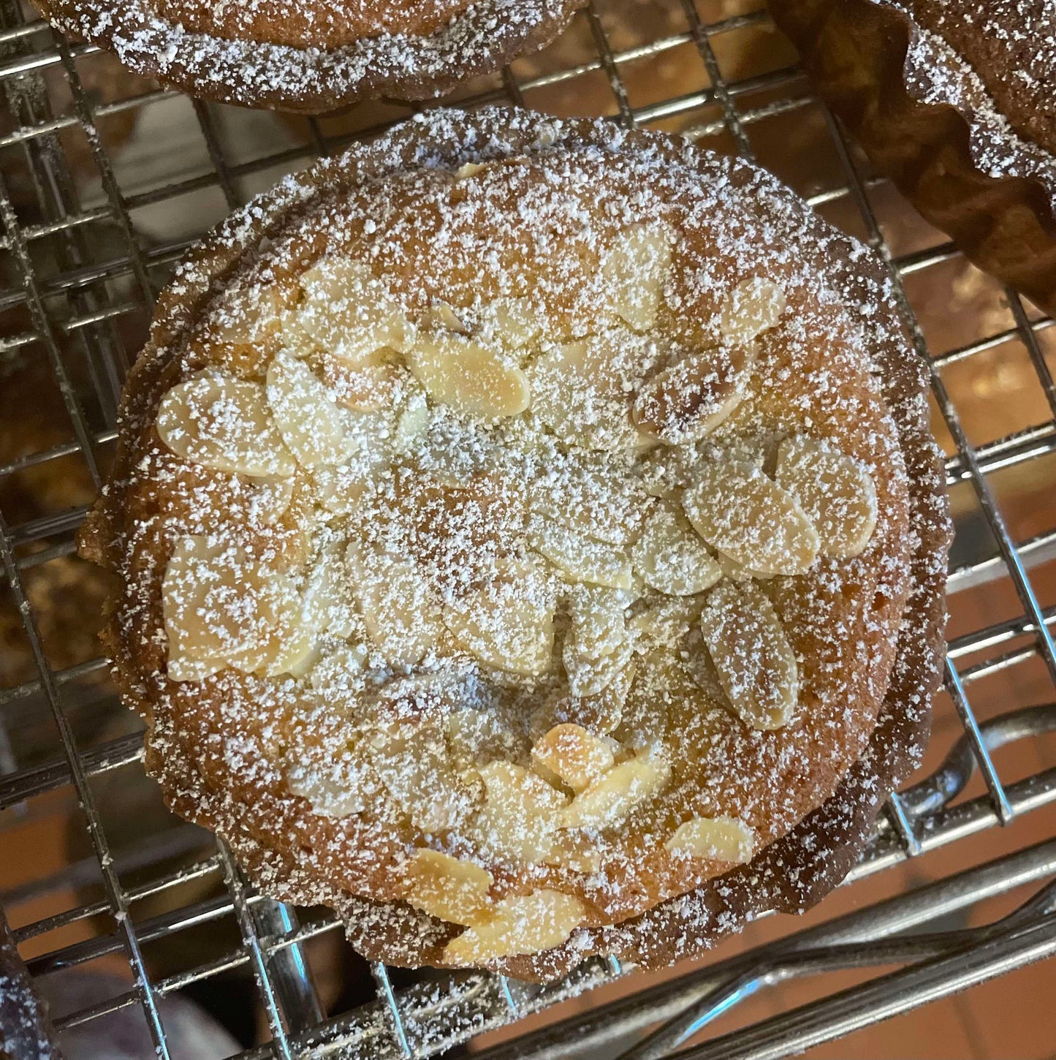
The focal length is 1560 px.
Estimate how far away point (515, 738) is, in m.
0.191
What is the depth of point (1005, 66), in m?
0.212
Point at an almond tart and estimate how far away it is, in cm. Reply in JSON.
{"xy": [525, 542], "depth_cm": 19.4}
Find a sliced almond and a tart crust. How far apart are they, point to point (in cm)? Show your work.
Sliced almond: pixel (751, 654), depth ≈ 19.2 cm
Tart crust: pixel (290, 822), depth ≈ 19.1 cm
Offset across the image ≈ 6.0 cm
Depth offset = 19.2 - 19.1 = 0.1 cm
Total distance = √(offset across the image² + depth offset²) = √(6.0² + 0.1²) = 6.0 cm
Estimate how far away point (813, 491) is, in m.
0.193
